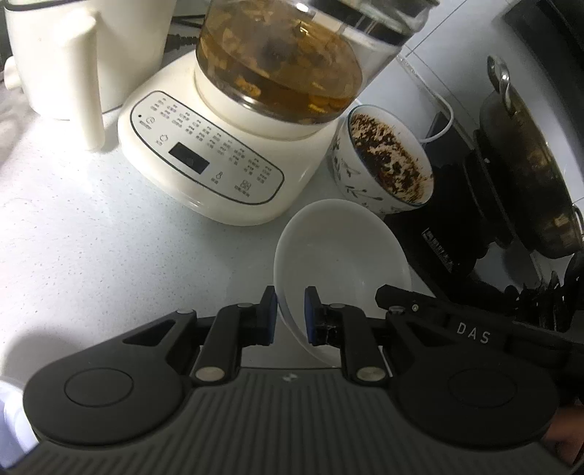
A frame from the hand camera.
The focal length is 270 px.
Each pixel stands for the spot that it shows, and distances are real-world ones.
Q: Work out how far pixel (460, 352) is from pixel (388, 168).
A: Close to 28.8 centimeters.
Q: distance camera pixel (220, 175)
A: 19.5 centimeters.
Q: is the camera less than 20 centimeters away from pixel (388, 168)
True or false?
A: false
